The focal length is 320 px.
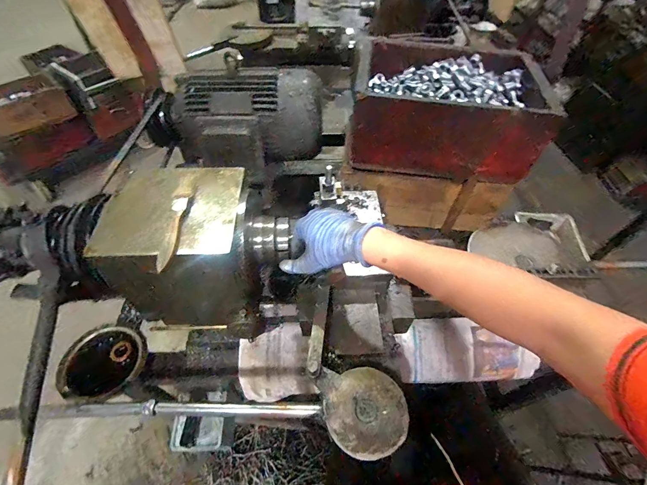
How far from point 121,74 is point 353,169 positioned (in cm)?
68.9

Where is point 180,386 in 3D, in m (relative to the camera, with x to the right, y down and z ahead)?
(-0.264, 0.266, 0.589)

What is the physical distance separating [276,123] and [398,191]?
29.3cm

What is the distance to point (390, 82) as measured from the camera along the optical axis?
0.654m

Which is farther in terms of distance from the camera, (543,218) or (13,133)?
(13,133)

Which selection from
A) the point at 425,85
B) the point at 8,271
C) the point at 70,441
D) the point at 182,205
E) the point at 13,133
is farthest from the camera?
the point at 13,133

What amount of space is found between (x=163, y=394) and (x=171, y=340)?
9.2 centimetres

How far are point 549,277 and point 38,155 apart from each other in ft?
7.675

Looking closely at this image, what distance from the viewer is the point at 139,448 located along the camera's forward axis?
1.131 m

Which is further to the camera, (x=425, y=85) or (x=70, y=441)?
(x=70, y=441)

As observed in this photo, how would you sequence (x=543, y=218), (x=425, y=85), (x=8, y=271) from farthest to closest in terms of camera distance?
1. (x=543, y=218)
2. (x=425, y=85)
3. (x=8, y=271)

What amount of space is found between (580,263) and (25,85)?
2461mm

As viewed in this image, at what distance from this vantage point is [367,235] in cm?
38.5

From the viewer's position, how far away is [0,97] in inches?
62.14

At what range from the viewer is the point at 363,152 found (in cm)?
64.8

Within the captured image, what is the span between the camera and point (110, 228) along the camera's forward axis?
0.415 metres

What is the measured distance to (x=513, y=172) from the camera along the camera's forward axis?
2.031 feet

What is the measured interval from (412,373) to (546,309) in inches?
13.65

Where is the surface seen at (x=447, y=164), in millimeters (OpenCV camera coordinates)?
(250, -157, 645)

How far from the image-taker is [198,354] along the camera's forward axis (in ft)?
1.999

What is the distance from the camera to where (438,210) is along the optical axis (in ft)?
2.402

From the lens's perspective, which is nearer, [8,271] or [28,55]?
[8,271]

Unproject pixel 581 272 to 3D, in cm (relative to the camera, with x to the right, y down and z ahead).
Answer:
(43.7, 5.1, 54.5)
